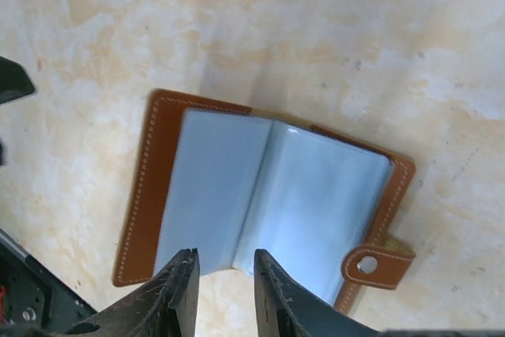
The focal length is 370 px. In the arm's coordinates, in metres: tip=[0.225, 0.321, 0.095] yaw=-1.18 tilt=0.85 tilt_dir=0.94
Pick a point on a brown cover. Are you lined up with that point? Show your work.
Brown cover: pixel (169, 103)
Spot straight below the gripper: (286, 224)
Offset right in the image ≈ -0.029 m
Offset up in the image ≈ 0.062 m
Image right, in the arm's axes = (cos(yaw), sin(yaw)) = (cos(-1.18), sin(-1.18)) = (0.381, -0.925)
Image up, in the arm's axes = (-sin(yaw), cos(yaw)) = (0.925, 0.381)
Move = offset right × image right + offset up × image up = -0.029 × (0.381, -0.925) + 0.062 × (0.925, 0.381) = (0.046, 0.050) m
Target = tip + move = (0.225, 0.321) + (0.046, 0.050) = (0.271, 0.371) m
Distance to move = √(0.046² + 0.050²) = 0.068 m
Lined up (within 0.02 m)? 0.068 ≥ 0.02, so no
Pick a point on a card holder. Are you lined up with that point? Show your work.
Card holder: pixel (171, 217)
Spot straight below the gripper: (286, 224)
Offset right in the image ≈ -0.042 m
Offset up in the image ≈ 0.008 m
Image right, in the arm's axes = (cos(yaw), sin(yaw)) = (cos(-1.18), sin(-1.18)) = (0.381, -0.925)
Image up, in the arm's axes = (-sin(yaw), cos(yaw)) = (0.925, 0.381)
Move = offset right × image right + offset up × image up = -0.042 × (0.381, -0.925) + 0.008 × (0.925, 0.381) = (-0.009, 0.042) m
Target = tip + move = (0.225, 0.321) + (-0.009, 0.042) = (0.216, 0.363) m
Distance to move = √((-0.009)² + 0.042²) = 0.043 m
Lined up (within 0.02 m)? 0.043 ≥ 0.02, so no
